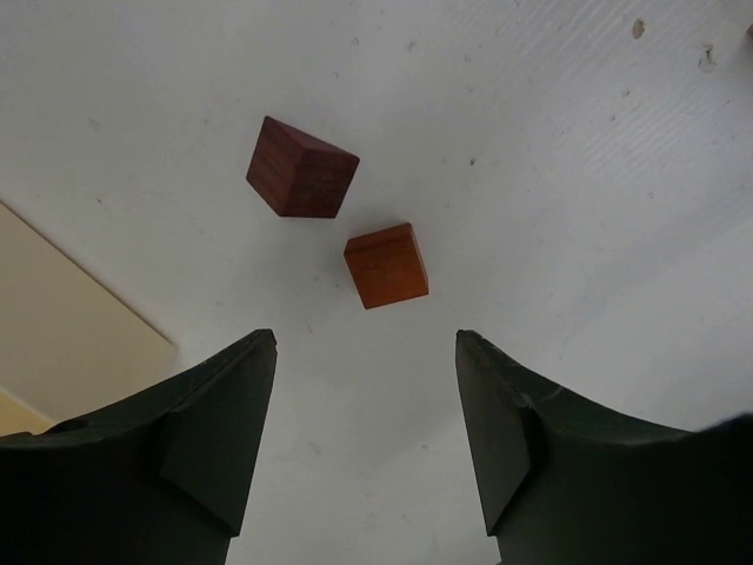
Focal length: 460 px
Q1. width of the dark reddish-brown cube near [301, 175] in cm? Round it.
A1. Approximately 4cm.

Q2. Say the depth of the dark reddish-brown cube near [301, 175]. I need it in cm. Round it.
A2. I'd say 17cm.

